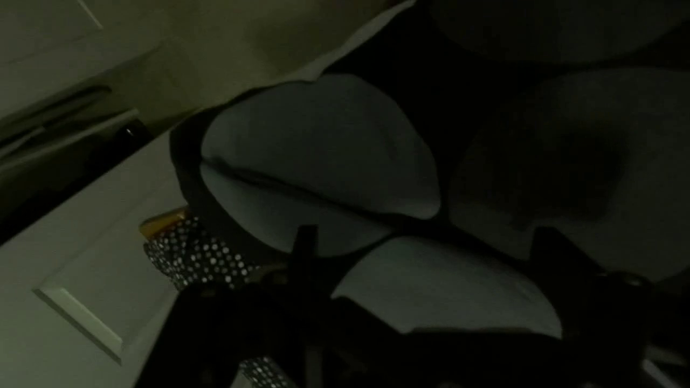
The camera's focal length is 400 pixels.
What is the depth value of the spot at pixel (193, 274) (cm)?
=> ~30.7 centimeters.
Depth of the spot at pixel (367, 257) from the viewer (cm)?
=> ~18.5 centimeters.
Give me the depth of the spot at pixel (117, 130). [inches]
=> ~59.8 inches.
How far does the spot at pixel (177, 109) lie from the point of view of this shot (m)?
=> ~1.374 meters.
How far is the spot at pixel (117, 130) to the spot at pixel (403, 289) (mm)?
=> ~1645 millimeters.
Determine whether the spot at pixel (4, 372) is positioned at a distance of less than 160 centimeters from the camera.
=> Yes.
